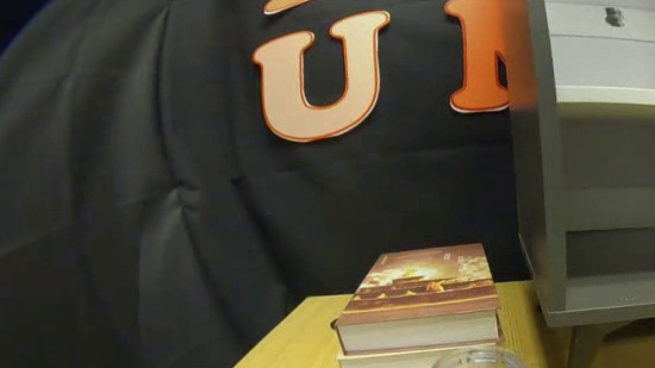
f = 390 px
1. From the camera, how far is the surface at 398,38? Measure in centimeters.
~74.2 cm
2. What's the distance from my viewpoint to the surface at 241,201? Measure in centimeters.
~96.4 cm
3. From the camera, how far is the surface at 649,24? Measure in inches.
~16.1 in
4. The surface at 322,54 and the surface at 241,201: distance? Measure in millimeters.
~434 mm
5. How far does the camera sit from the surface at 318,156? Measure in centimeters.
~82.3 cm
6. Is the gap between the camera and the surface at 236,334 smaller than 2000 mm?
yes
